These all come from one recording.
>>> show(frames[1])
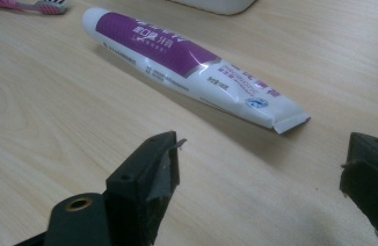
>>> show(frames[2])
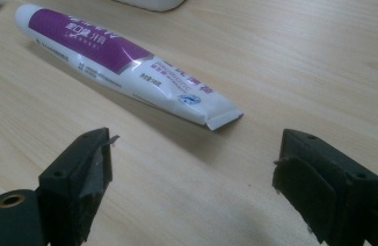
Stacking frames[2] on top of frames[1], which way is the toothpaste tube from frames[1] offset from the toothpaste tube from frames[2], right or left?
Right
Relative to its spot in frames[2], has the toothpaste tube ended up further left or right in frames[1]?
Right
